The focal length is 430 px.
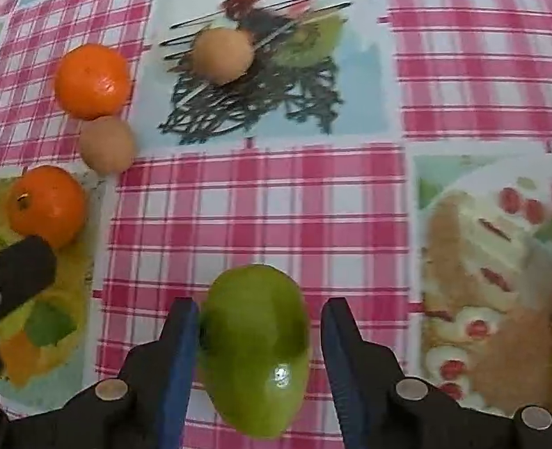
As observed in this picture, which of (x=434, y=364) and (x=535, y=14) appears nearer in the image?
(x=434, y=364)

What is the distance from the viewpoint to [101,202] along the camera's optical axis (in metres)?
0.181

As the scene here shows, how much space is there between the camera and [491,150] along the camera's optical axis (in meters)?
0.150

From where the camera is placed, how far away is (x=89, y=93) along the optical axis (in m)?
0.169

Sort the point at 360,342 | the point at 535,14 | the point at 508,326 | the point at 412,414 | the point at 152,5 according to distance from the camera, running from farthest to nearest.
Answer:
the point at 152,5
the point at 535,14
the point at 508,326
the point at 360,342
the point at 412,414

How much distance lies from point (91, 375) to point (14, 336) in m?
0.050

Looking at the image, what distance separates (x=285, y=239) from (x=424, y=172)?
5.9 centimetres

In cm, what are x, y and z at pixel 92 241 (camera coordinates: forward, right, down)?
(17.7, -8.1, 0.8)

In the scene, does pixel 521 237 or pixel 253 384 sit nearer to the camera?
pixel 253 384

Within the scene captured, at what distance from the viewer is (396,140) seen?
0.159 meters

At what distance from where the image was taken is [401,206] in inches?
6.02

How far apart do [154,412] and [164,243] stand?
0.336 feet

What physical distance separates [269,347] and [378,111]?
4.07 inches

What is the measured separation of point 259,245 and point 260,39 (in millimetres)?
97

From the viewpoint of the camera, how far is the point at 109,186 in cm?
18.2

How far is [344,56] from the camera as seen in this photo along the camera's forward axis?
0.173m

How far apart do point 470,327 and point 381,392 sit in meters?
0.074

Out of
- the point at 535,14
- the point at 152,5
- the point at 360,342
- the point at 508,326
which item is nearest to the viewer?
the point at 360,342

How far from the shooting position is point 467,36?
16.3cm

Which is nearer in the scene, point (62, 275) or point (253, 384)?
point (253, 384)

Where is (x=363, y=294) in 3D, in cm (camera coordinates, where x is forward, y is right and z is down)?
(14.8, 3.1, 2.5)

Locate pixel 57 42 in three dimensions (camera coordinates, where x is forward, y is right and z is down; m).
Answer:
(0.217, -0.132, -0.109)

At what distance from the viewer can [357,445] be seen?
74 millimetres
